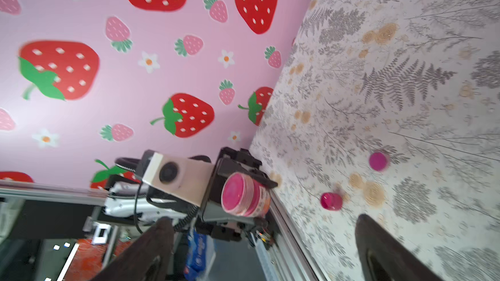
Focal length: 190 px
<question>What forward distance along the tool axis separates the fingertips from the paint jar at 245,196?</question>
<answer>5.4 cm</answer>
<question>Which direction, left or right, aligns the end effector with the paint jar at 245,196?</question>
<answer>left</answer>
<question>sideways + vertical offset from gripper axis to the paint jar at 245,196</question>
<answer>left: 1.5 cm and down: 3.8 cm</answer>
